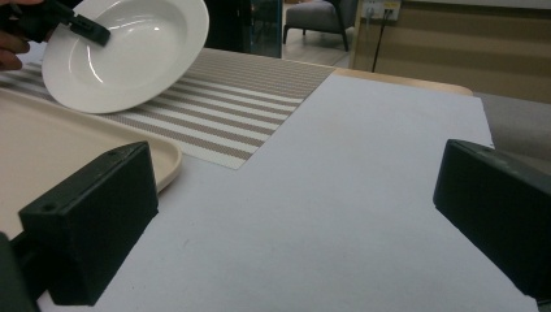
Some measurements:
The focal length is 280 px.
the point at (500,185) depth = 0.066 m.
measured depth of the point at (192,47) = 0.333 m.
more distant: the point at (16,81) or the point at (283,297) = The point at (16,81).
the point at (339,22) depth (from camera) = 2.934 m.
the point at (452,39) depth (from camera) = 1.274 m.
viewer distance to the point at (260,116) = 0.305 m.
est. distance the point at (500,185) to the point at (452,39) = 1.521 m.
